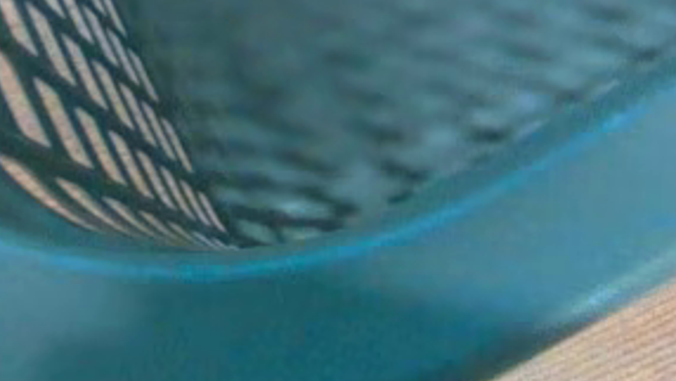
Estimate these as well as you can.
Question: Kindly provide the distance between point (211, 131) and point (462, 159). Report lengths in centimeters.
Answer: Approx. 10.8 cm

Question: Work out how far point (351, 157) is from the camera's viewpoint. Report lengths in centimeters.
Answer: Approx. 33.3 cm

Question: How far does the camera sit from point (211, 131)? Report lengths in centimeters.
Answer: Approx. 33.6 cm

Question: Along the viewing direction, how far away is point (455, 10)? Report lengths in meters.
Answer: Approx. 0.350 m

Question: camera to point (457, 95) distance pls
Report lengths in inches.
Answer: Approx. 13.4 in

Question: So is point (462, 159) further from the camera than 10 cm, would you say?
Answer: Yes

